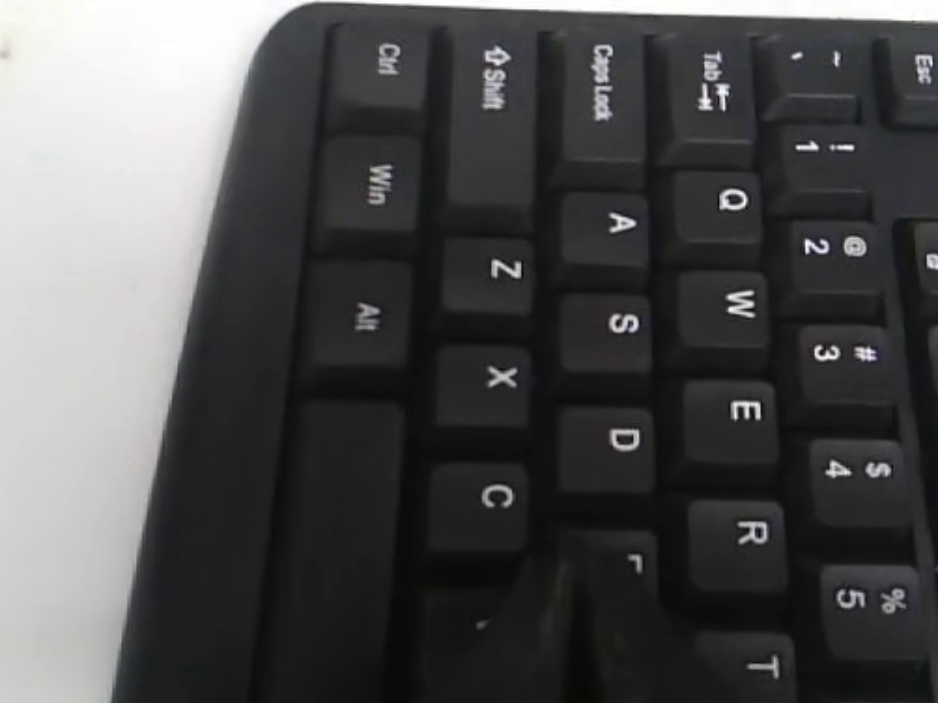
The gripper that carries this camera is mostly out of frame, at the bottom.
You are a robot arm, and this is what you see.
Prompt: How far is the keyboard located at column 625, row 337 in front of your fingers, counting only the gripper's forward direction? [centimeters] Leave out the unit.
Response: 4.0

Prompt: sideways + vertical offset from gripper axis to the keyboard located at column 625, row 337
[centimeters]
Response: 0.8 to the right and 3.4 up

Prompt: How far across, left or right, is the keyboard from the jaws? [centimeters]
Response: 0.8 to the right

